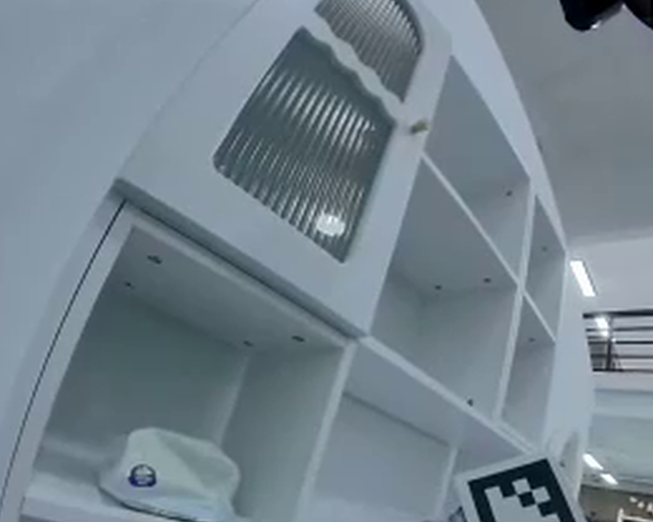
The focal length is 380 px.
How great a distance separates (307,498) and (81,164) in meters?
0.383

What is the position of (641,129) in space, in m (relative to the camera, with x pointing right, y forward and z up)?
(3.598, 3.811, 1.788)

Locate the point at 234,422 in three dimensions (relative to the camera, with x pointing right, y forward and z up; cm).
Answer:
(-14.0, 51.8, -23.5)

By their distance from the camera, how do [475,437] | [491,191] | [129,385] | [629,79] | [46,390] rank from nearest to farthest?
[46,390], [129,385], [475,437], [491,191], [629,79]

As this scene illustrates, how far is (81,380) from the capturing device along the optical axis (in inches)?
16.95

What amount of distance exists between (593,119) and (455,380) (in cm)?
482.9

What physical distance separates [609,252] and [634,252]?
0.347 metres

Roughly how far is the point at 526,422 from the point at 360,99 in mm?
825

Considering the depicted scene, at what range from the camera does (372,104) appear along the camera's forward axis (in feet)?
1.730

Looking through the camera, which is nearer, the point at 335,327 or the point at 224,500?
the point at 224,500

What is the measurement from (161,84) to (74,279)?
0.197 meters

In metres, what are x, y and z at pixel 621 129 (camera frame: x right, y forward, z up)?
(3.400, 3.943, 1.774)

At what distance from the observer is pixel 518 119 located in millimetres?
1603

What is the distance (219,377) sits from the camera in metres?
0.551

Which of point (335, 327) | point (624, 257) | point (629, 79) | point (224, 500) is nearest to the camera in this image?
point (224, 500)

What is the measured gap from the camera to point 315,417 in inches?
15.57

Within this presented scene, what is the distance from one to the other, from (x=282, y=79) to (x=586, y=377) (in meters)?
2.273

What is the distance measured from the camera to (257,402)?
1.646 feet

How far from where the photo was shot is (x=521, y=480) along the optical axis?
17.6 cm

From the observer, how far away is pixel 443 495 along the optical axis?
0.859 meters

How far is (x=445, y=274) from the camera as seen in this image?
0.831 m

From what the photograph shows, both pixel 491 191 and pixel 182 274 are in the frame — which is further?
pixel 491 191

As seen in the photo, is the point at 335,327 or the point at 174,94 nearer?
the point at 174,94
